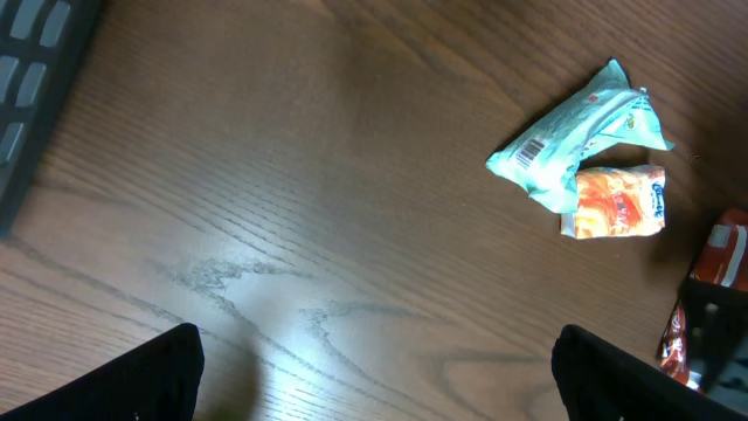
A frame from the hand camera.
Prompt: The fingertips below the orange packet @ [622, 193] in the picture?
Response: yes

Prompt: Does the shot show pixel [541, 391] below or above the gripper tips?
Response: below

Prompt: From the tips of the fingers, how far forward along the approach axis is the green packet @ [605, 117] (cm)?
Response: 19.2 cm

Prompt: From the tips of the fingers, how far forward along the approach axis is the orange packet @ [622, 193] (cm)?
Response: 19.6 cm

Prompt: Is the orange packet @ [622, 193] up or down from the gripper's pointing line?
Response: down

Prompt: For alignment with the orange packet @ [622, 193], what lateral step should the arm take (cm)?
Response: 18.9 cm to the right

